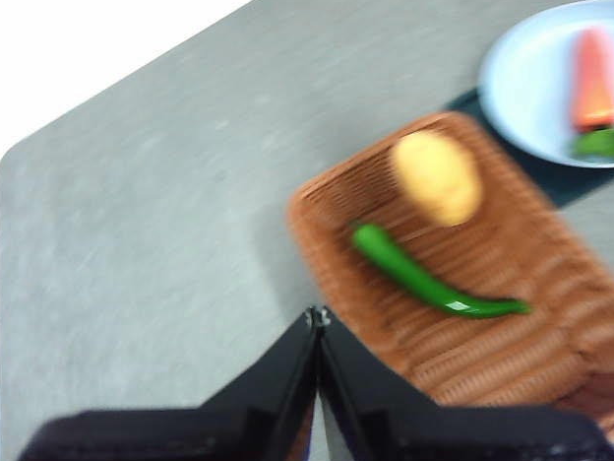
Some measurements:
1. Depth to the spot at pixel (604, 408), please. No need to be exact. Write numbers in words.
Thirty centimetres
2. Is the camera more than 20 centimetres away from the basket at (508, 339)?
Yes
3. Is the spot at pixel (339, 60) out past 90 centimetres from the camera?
No
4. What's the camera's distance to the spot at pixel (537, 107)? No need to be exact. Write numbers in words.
Forty-six centimetres
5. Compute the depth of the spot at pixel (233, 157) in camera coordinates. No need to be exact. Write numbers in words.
Fifty-eight centimetres
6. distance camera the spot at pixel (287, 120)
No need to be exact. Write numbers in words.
Fifty-eight centimetres
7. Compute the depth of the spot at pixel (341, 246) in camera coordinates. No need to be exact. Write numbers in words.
Forty-six centimetres
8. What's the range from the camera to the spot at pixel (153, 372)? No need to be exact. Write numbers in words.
Forty-eight centimetres
